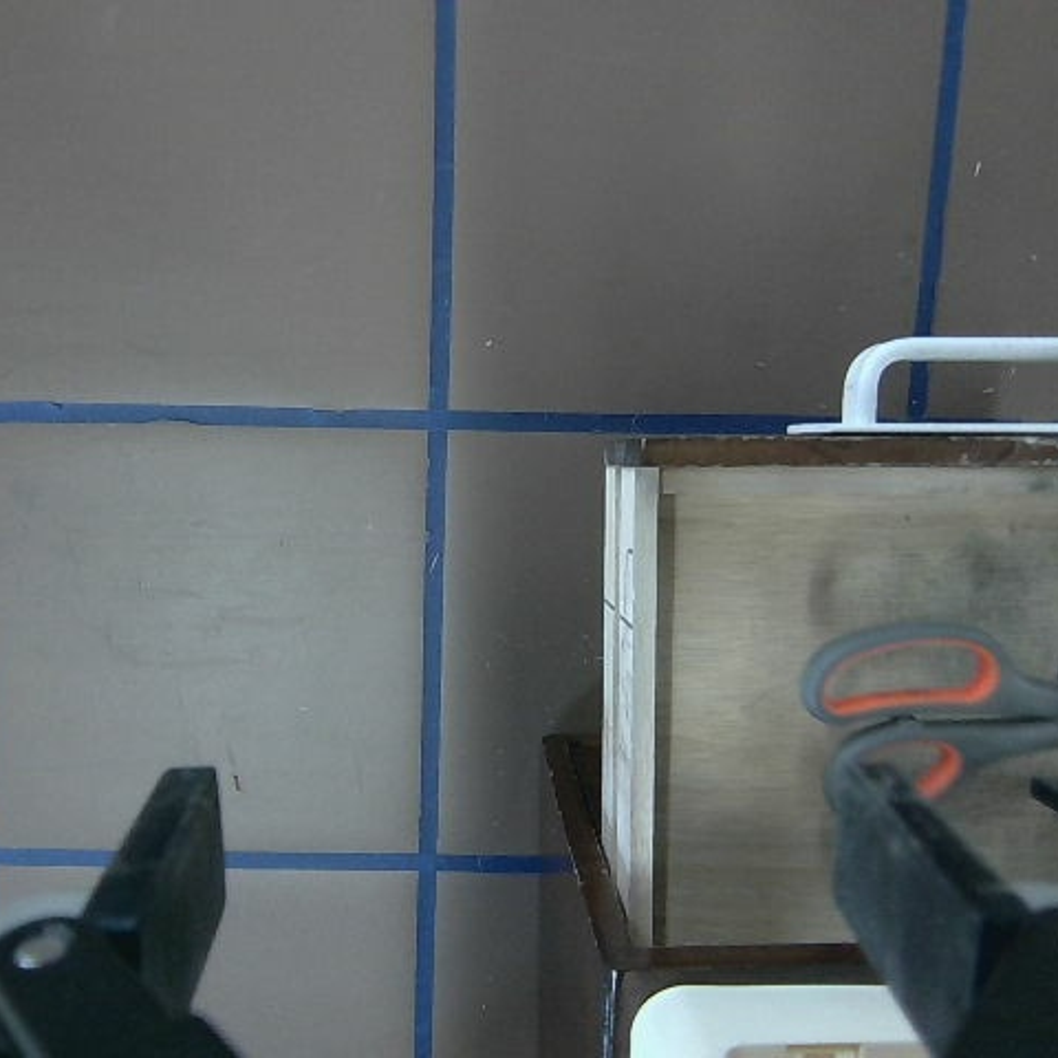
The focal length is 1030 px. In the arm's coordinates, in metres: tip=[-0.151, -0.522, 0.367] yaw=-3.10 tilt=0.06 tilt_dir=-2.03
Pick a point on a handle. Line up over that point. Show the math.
Handle: at (904, 351)
Going straight down, the gripper lands at: (472, 494)
Error right in the image ≈ 0.148 m
Error up in the image ≈ 0.067 m
Image right, in the arm's axes = (cos(yaw), sin(yaw)) = (cos(-3.10), sin(-3.10)) = (-0.999, -0.042)
Image up, in the arm's axes = (-sin(yaw), cos(yaw)) = (0.042, -0.999)
Move = error right × image right + error up × image up = 0.148 × (-0.999, -0.042) + 0.067 × (0.042, -0.999) = (-0.145, -0.073) m
New position = tip + move = (-0.151, -0.522) + (-0.145, -0.073) = (-0.296, -0.595) m
Length of the move = √((-0.145)² + (-0.073)²) = 0.162 m
Lined up to begin with (within 0.02 m)? 0.162 ≥ 0.02, so no
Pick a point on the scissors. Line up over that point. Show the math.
Scissors: at (992, 715)
Going straight down, the gripper lands at: (472, 494)
Error right in the image ≈ 0.204 m
Error up in the image ≈ -0.077 m
Image right, in the arm's axes = (cos(yaw), sin(yaw)) = (cos(-3.10), sin(-3.10)) = (-0.999, -0.042)
Image up, in the arm's axes = (-sin(yaw), cos(yaw)) = (0.042, -0.999)
Move = error right × image right + error up × image up = 0.204 × (-0.999, -0.042) + (-0.077) × (0.042, -0.999) = (-0.207, 0.068) m
New position = tip + move = (-0.151, -0.522) + (-0.207, 0.068) = (-0.358, -0.454) m
Length of the move = √((-0.207)² + 0.068²) = 0.218 m
Lined up to begin with (within 0.02 m)? 0.218 ≥ 0.02, so no
